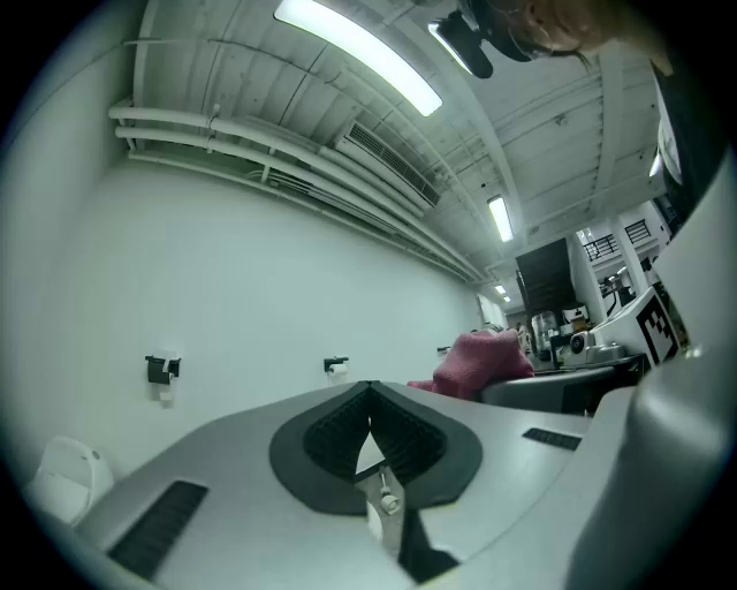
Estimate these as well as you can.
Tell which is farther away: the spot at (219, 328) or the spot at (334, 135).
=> spot at (334, 135)
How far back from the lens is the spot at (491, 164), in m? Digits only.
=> 1.44
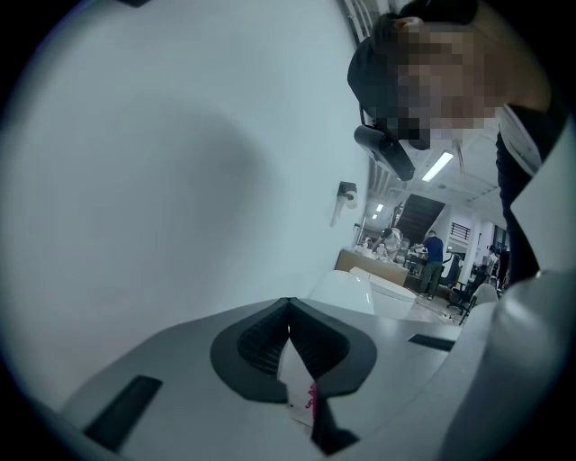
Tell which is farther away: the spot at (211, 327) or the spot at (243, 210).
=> spot at (243, 210)
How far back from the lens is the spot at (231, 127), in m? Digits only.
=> 0.18
